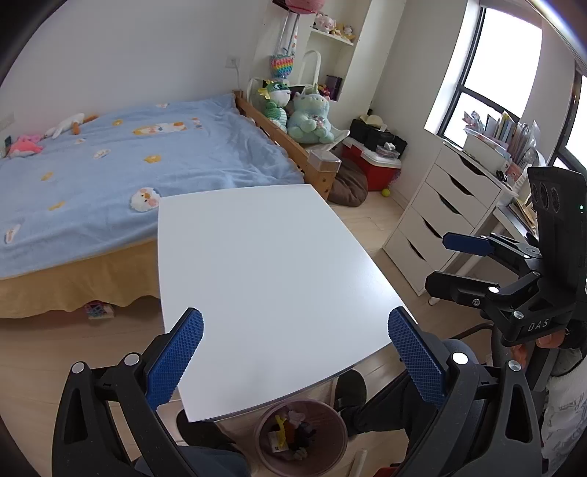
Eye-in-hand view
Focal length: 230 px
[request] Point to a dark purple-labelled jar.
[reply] no dark purple-labelled jar visible
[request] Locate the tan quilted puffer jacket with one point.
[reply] not in this picture
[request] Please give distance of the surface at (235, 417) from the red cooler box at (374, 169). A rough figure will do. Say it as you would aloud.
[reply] one hundred sixty-two centimetres
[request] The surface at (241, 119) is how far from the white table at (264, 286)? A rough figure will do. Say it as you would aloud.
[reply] ninety-three centimetres
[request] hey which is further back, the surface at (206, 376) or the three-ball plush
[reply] not visible
